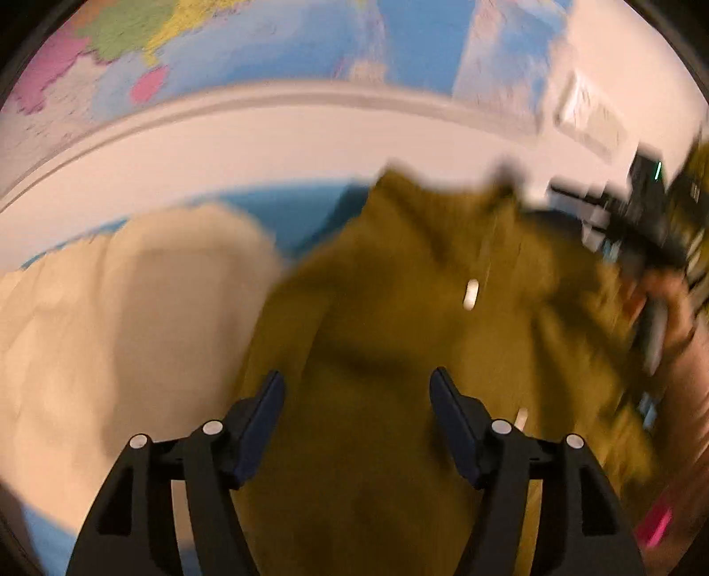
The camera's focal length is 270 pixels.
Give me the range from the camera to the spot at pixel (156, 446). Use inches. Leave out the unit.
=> 2.3
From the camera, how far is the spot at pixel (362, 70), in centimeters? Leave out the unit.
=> 19.8
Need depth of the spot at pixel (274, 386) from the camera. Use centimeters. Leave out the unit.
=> 10.1
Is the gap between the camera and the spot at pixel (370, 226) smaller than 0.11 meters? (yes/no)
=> No
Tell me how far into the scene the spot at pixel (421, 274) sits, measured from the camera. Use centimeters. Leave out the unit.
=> 24.1
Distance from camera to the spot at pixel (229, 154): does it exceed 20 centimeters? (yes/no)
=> Yes
